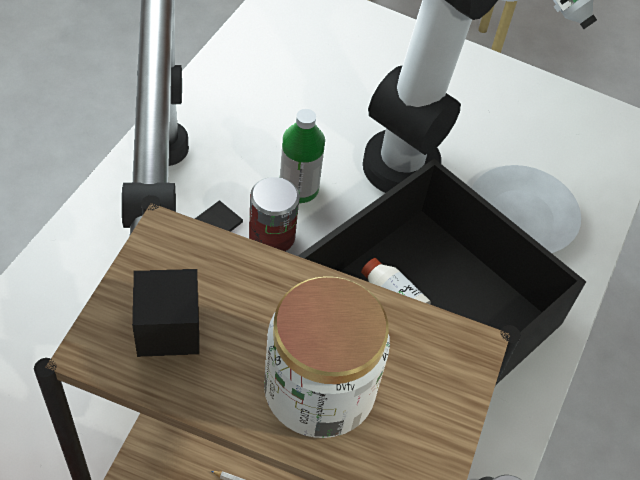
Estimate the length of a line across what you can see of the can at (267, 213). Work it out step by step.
True size ≈ 7.0 cm
Endpoints: (250, 213), (297, 215)
Size in the image = √((297 − 250)² + (215 − 213)²) = 47 px
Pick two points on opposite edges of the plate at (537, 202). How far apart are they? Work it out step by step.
True size ≈ 17.5 cm
Endpoints: (495, 168), (576, 233)
Size in the image = √((576 − 495)² + (233 − 168)²) = 104 px
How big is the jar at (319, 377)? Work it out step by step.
True size ≈ 11.6 cm
Endpoints: (305, 435), (344, 279)
Size in the image = √((344 − 305)² + (435 − 279)²) = 161 px
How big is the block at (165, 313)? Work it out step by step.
True size ≈ 6.4 cm
Endpoints: (164, 270), (166, 355)
Size in the image = √((166 − 164)² + (355 − 270)²) = 85 px
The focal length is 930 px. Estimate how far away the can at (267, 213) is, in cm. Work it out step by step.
Distance = focal length × true size / size in the image = 930 × 7.0 / 47 = 138.5 cm
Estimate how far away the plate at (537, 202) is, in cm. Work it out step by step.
Distance = focal length × true size / size in the image = 930 × 17.5 / 104 = 156.5 cm
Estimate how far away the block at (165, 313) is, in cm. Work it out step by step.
Distance = focal length × true size / size in the image = 930 × 6.4 / 85 = 70.0 cm
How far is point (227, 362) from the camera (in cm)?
69.3
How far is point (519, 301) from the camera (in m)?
1.440
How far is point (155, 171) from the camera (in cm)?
121.0
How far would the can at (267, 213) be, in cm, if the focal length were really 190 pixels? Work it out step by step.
Distance = focal length × true size / size in the image = 190 × 7.0 / 47 = 28.3 cm
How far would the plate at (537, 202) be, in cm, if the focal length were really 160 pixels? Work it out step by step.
Distance = focal length × true size / size in the image = 160 × 17.5 / 104 = 26.9 cm
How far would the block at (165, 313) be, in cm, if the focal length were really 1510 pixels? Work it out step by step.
Distance = focal length × true size / size in the image = 1510 × 6.4 / 85 = 113.7 cm
